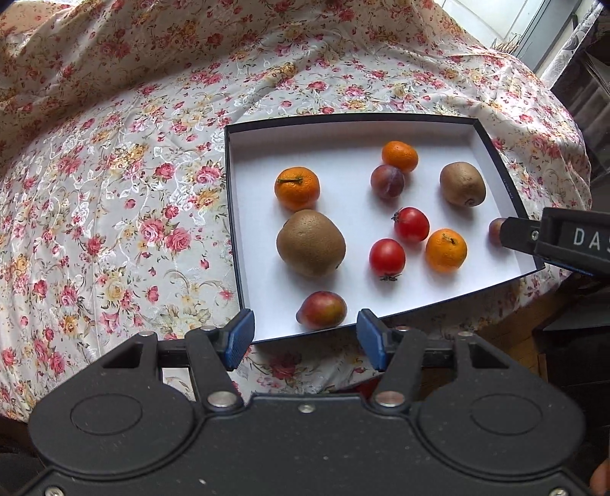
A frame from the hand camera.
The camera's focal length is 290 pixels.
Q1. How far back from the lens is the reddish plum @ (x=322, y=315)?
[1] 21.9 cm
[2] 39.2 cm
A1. [1] 21.9 cm

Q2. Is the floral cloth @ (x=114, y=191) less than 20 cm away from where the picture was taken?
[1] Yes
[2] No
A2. [2] No

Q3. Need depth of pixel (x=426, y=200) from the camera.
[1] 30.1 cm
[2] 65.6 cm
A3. [1] 30.1 cm

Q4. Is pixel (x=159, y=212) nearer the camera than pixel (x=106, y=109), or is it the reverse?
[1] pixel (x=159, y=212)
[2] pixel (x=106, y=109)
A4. [1] pixel (x=159, y=212)

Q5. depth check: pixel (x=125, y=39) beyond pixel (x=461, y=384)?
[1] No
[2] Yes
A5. [2] Yes

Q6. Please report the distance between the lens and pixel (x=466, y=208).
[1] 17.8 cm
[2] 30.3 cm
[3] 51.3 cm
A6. [2] 30.3 cm

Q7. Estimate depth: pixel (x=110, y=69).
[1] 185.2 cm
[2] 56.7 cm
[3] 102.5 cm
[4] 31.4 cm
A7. [4] 31.4 cm

